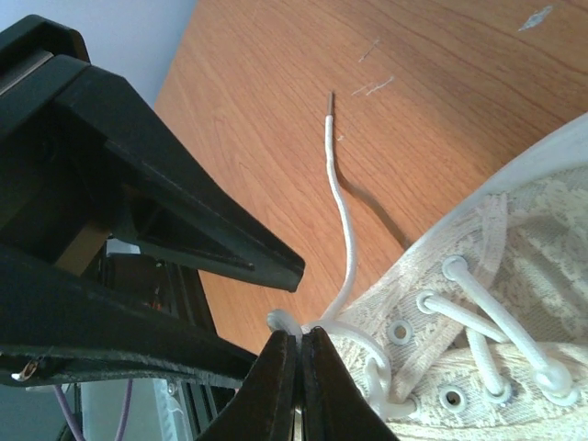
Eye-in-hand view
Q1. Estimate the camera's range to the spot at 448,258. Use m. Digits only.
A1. 0.130

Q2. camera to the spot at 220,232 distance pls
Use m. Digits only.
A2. 0.107

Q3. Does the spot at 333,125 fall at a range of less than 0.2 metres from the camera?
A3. no

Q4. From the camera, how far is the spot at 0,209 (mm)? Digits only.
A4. 86

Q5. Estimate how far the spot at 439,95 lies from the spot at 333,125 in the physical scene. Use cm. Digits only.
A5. 7.9

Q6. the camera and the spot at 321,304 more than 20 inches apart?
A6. no

